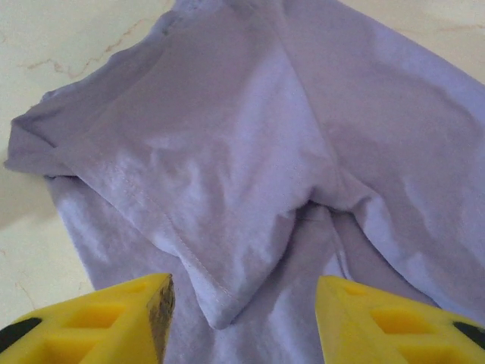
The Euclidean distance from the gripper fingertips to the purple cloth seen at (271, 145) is 0.10 metres.
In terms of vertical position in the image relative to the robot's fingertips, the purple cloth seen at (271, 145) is further up.
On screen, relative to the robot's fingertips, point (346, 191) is higher.
